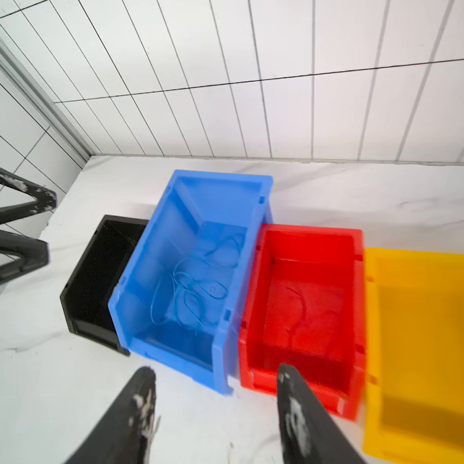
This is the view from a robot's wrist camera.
Operator: So is the yellow bin seen at (462, 403) closer to the fingertips, or the black bin seen at (93, 281)?
Robot: The yellow bin.
Operator: Depth reading at the blue bin seen at (176, 305)?
Robot: 403mm.
Operator: The blue bin seen at (176, 305) - right of the hand or not? Yes or no?
Robot: No.
